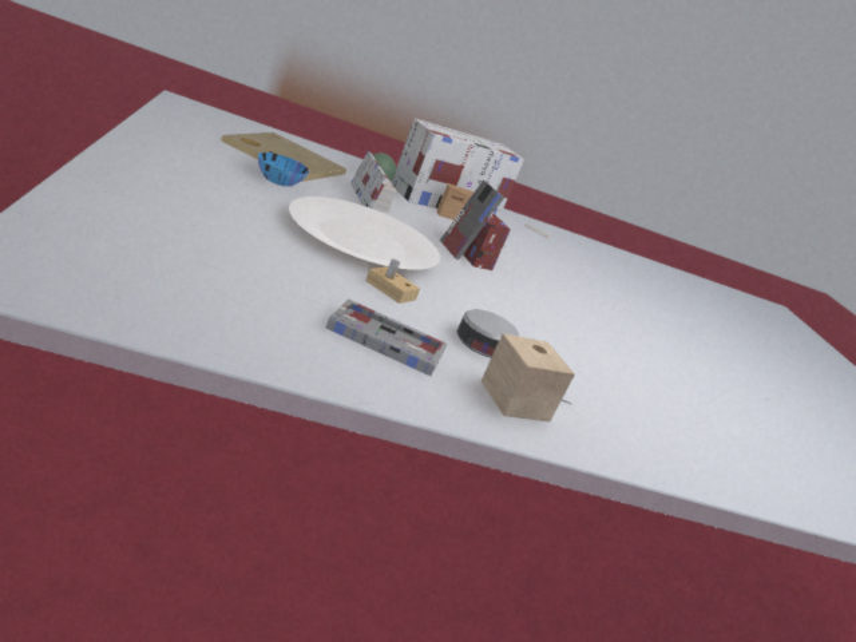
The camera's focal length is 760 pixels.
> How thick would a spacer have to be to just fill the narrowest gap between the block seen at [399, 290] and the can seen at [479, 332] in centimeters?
8.4
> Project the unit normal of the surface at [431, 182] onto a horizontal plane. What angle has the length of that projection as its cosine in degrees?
0
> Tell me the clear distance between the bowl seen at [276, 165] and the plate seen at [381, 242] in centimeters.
6.0
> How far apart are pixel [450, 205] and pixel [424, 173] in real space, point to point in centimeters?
8.4
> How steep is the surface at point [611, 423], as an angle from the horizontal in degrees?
0
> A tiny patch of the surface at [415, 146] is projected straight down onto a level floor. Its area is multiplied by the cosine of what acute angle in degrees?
90
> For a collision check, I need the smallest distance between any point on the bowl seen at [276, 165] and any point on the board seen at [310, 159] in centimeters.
1.2
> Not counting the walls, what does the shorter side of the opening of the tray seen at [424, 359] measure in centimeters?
5.9
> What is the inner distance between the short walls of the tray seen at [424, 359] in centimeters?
12.9
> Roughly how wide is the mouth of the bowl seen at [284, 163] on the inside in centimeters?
9.3
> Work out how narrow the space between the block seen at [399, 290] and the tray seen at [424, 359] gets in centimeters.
9.4
